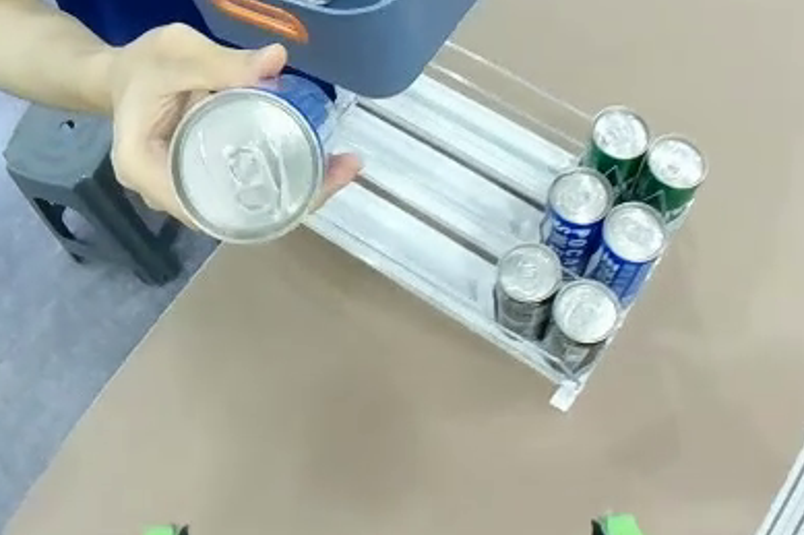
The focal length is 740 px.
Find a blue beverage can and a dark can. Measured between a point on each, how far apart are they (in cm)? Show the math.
Blue beverage can: at (631, 244), depth ≈ 56.3 cm
Dark can: at (530, 275), depth ≈ 58.1 cm
Difference in the image plane ≈ 8.2 cm
Depth difference = 58.1 - 56.3 = 1.8 cm
Distance = √(difference in the image plane² + depth difference²) = √(8.2² + 1.8²) = 8.4 cm
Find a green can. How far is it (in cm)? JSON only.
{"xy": [619, 147], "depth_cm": 59.2}
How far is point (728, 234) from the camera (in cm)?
70.8
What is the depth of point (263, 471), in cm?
67.5
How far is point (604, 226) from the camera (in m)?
0.569
